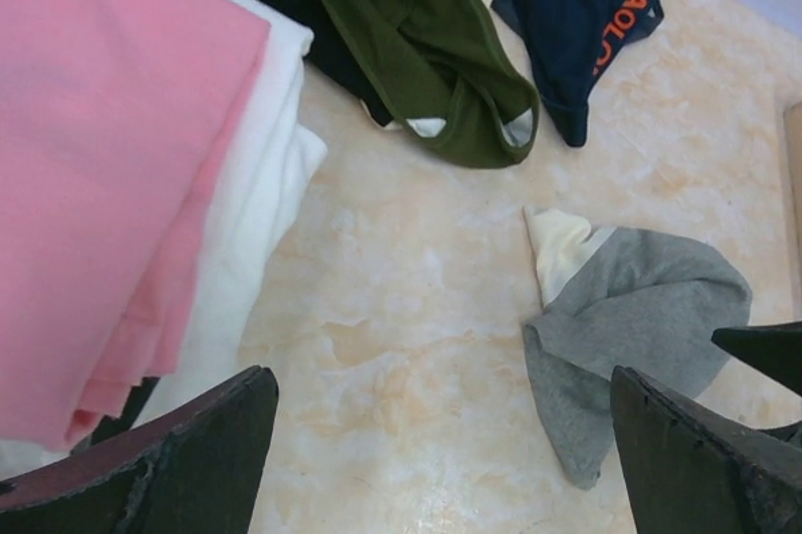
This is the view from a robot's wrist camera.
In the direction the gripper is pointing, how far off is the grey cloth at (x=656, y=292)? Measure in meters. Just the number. 0.190
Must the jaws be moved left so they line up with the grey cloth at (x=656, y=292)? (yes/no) no
